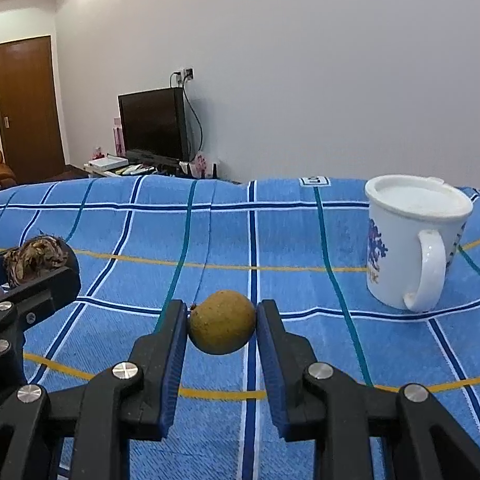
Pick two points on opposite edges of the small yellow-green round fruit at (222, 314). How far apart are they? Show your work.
Actual size: about 2.5 cm
Edges: (222, 290), (222, 354)
Size in the image = 354 - 290 = 64 px
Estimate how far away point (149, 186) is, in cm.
41.3
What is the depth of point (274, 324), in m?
0.104
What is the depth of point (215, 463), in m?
0.136
